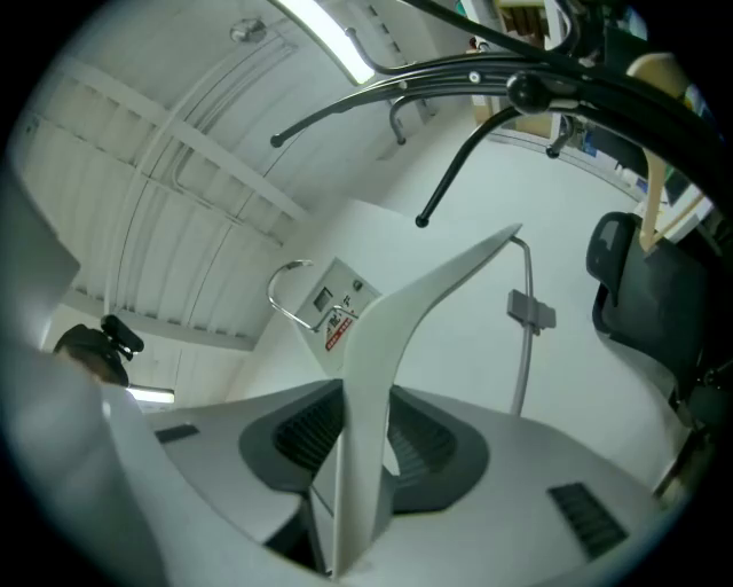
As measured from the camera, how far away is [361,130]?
132.6 cm

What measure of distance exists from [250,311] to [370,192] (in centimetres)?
170.9

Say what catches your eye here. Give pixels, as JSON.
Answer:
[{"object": "white hanger", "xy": [377, 368]}]

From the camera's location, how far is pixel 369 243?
92.4cm

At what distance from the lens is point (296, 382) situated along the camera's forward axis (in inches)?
43.11

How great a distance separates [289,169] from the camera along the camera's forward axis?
1207 mm

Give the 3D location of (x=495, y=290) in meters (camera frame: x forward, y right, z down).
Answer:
(0.542, 0.474, 0.004)

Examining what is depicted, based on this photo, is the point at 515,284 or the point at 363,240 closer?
the point at 515,284

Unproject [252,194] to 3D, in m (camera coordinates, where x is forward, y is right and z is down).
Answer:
(1.145, -0.899, -0.763)

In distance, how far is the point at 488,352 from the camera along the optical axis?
1.615 feet

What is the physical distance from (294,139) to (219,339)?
2.014m

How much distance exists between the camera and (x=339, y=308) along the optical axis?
0.876 meters

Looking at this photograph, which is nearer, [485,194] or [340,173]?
[485,194]

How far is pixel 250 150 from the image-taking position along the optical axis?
94.7cm

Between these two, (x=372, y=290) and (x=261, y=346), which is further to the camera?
(x=261, y=346)

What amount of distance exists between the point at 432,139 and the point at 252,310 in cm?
251.8

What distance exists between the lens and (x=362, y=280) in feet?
2.840

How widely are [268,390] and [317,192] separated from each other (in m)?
1.833
